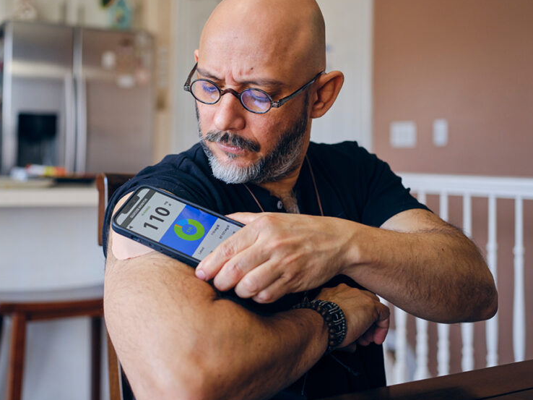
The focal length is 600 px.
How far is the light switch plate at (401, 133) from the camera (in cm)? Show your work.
Edge pixels: (402, 121), (402, 148)
Actual size ~ 15.4 cm
Size in pixels = 148 - 121 = 27 px
Distance = focal length * actual size / size in pixels = 600 * 15.4 / 27 = 342.2 cm
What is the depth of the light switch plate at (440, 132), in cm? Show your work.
Edge pixels: (440, 118), (440, 146)
Actual size ~ 14.9 cm
Size in pixels = 146 - 118 = 28 px
Distance = focal length * actual size / size in pixels = 600 * 14.9 / 28 = 319.3 cm
